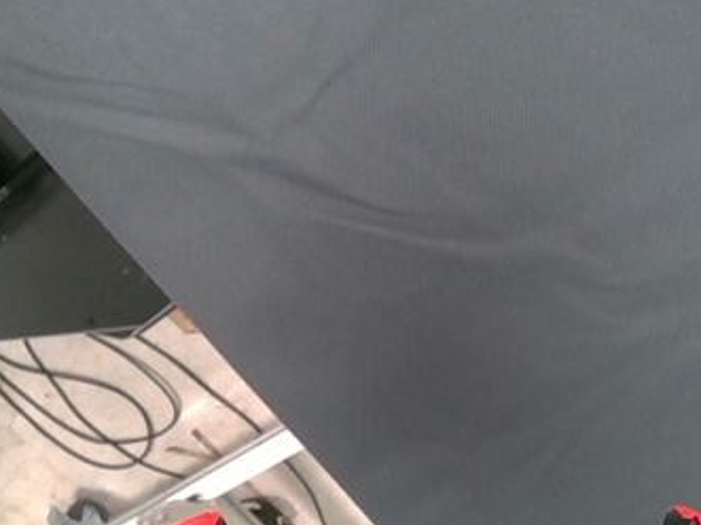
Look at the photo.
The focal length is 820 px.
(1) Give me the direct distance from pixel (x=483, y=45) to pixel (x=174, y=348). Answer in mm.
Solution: Best guess: 1186mm.
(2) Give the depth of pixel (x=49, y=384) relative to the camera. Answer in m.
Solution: Maybe 1.419m.
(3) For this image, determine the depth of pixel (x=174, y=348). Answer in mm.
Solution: Looks like 1376mm.
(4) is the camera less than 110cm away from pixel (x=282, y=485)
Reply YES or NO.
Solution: NO
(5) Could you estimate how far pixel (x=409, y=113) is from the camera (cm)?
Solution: Roughly 26.8cm.
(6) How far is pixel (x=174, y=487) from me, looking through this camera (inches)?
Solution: I'd say 55.4in.
